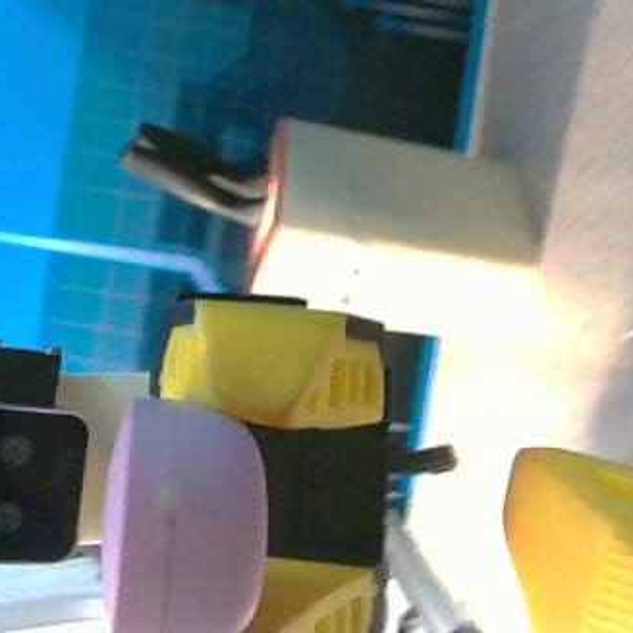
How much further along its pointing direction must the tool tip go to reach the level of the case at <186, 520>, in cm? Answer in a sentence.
The forward distance from the fingertips along the gripper's axis to the case at <186, 520> is 1.6 cm.
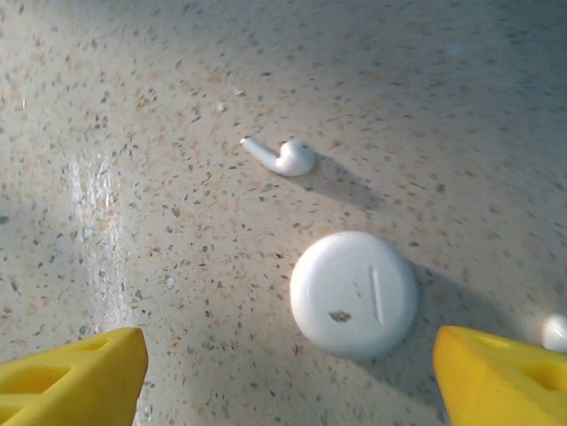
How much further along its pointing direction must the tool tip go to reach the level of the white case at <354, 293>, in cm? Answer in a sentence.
The forward distance from the fingertips along the gripper's axis to the white case at <354, 293> is 3.4 cm.
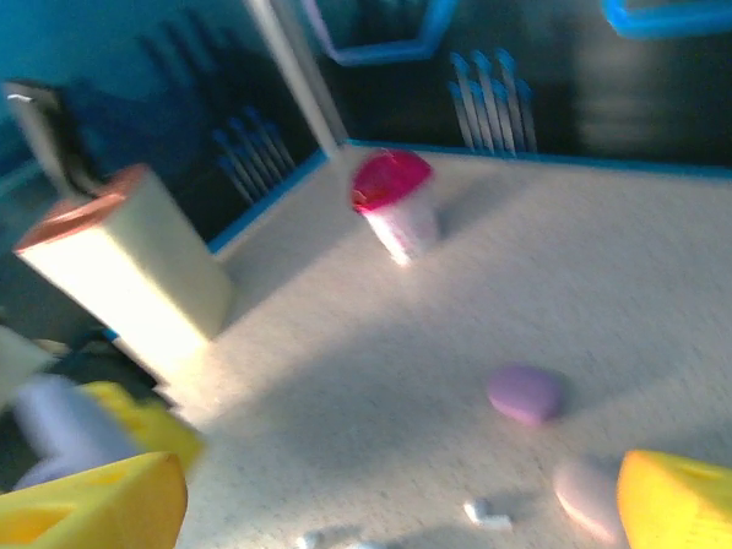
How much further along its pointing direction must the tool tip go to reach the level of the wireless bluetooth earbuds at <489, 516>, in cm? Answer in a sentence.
The forward distance from the fingertips along the gripper's axis to the wireless bluetooth earbuds at <489, 516> is 16.9 cm.
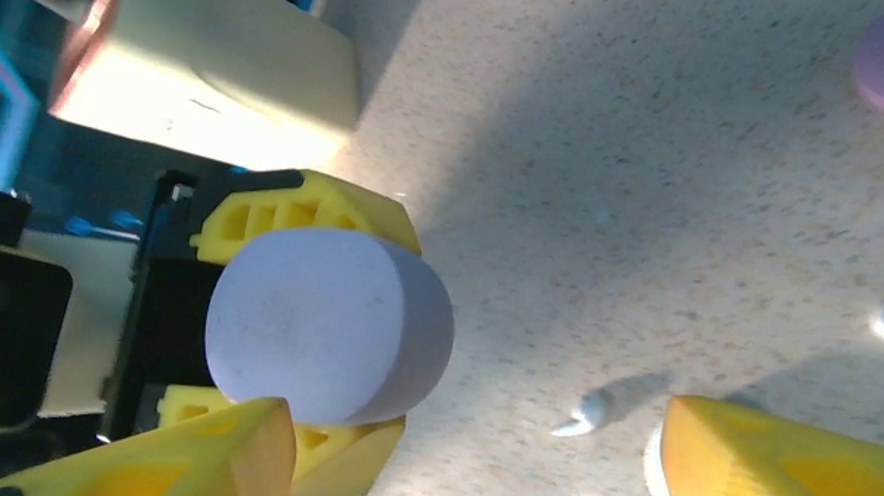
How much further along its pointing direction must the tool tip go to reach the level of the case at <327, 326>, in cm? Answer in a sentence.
The forward distance from the fingertips along the gripper's axis to the case at <327, 326> is 2.5 cm.
